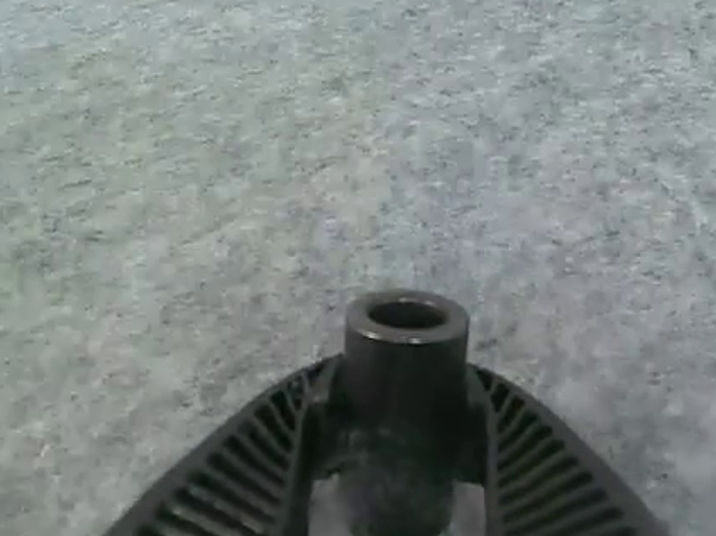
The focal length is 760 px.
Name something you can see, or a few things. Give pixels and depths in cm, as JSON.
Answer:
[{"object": "dark sleeve", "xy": [403, 332], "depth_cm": 11.1}]

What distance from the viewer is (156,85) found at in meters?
0.274

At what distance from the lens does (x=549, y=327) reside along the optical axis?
6.35 inches

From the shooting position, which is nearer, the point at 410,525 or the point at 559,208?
the point at 410,525

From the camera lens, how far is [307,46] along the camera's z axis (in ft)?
0.938

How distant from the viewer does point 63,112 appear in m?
0.265

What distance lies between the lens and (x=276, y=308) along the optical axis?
0.580 ft

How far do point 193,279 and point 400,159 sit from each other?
6.8cm

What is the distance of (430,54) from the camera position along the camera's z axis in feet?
0.883

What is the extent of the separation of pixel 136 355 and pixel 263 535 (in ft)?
0.285

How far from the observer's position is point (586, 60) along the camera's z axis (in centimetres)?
25.1

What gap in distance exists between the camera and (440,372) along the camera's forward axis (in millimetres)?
110

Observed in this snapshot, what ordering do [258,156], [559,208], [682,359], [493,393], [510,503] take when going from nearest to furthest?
[510,503]
[493,393]
[682,359]
[559,208]
[258,156]

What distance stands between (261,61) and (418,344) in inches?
7.75

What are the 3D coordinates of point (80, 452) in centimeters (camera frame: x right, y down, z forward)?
(-5.0, 3.4, 15.0)

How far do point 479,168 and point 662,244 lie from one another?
2.23 inches

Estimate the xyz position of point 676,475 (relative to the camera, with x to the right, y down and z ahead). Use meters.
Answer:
(0.057, 0.037, 0.133)

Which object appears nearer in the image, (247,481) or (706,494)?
(247,481)
